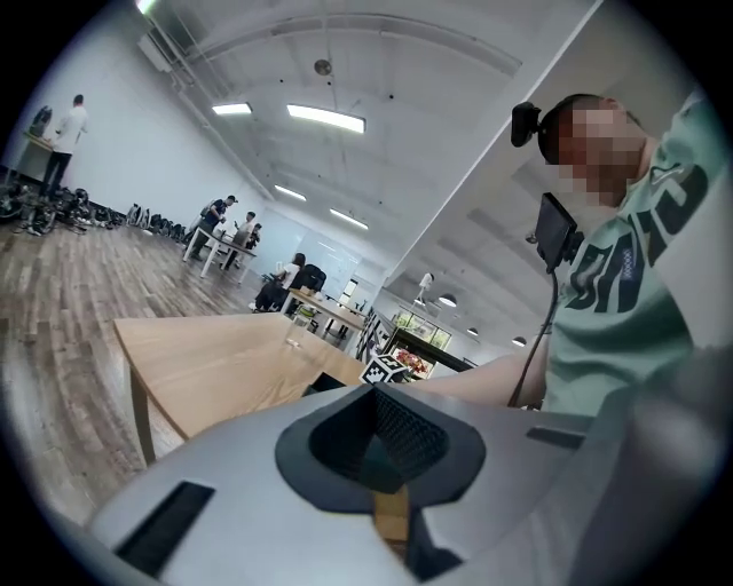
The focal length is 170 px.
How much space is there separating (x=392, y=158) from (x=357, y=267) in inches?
135.28

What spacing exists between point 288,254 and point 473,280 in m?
6.24

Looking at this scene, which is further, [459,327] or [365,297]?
[459,327]

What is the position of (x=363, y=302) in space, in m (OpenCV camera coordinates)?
(-0.207, 0.205, 5.706)

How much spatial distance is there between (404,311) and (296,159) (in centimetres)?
616.1

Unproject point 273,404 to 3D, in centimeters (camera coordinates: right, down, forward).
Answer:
(-21.9, 24.6, 32.7)

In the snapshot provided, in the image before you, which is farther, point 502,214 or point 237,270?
point 237,270

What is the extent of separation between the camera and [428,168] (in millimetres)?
2656

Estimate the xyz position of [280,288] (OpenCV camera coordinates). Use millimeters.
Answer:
(-1370, -116, 2473)

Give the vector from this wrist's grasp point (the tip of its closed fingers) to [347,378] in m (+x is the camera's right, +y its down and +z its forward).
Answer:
(-0.099, 0.281, 0.557)

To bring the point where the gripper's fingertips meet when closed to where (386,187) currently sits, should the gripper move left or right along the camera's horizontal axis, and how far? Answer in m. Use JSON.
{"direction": "right", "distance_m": 0.386}

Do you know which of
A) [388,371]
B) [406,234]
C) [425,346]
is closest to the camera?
[388,371]

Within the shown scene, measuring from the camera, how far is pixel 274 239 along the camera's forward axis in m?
5.36

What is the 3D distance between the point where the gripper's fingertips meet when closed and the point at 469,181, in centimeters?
143.1

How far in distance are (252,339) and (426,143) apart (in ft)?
10.96

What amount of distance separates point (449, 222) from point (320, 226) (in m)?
4.91

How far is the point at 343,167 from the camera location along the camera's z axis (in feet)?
11.97

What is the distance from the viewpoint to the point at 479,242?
3.60m

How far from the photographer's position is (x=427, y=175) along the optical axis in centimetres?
282.6

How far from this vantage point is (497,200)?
7.961 ft

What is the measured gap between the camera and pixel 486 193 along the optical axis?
3.323 feet

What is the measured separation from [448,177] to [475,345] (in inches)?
243.21

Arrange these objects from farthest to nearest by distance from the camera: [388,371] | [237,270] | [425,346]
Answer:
[237,270] > [425,346] > [388,371]

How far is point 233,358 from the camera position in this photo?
377 mm

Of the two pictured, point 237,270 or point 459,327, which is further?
point 459,327

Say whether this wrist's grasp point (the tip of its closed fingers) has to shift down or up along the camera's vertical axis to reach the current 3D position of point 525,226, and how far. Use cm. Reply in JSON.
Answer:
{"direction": "up", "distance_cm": 138.5}

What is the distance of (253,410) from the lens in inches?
10.93
